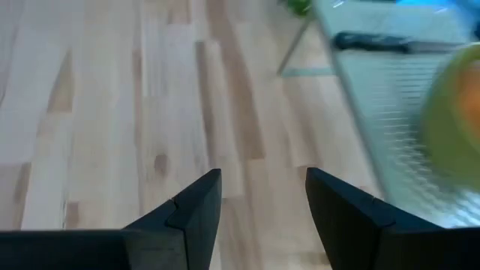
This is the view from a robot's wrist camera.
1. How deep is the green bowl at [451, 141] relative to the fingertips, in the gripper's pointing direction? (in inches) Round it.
About 3 inches, forward only.
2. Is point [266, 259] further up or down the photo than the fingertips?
Point [266, 259] is further down in the photo.
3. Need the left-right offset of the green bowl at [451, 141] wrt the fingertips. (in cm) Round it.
For the green bowl at [451, 141]: 14 centimetres to the right.
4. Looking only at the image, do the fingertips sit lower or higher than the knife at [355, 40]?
The fingertips are lower in the image.
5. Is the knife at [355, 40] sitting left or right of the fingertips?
Right, that's it.
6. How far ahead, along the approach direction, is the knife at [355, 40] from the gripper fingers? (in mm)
198 millimetres in the pointing direction.
